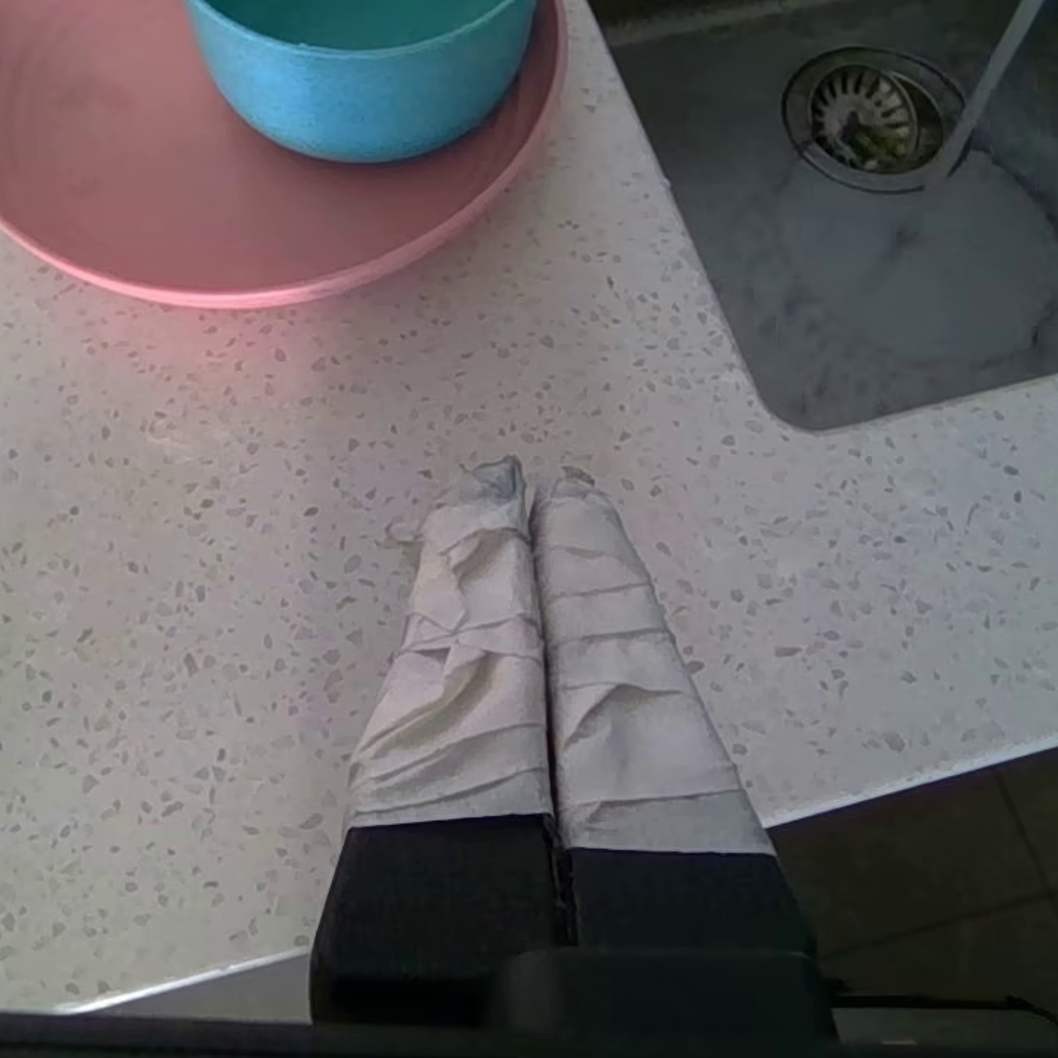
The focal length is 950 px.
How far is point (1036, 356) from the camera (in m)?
0.290
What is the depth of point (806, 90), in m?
0.329
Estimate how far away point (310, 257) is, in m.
0.301
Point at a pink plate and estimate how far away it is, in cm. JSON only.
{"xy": [118, 170], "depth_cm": 31.3}
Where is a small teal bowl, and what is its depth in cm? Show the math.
Position in the image: (360, 78)
Endpoints: (214, 78), (512, 78)
Size in the image = 512 - 214 = 298 px
Actual size ≈ 9.1 cm
Distance = focal length · actual size / size in the image = 950 · 9.1 / 298 = 29.0 cm
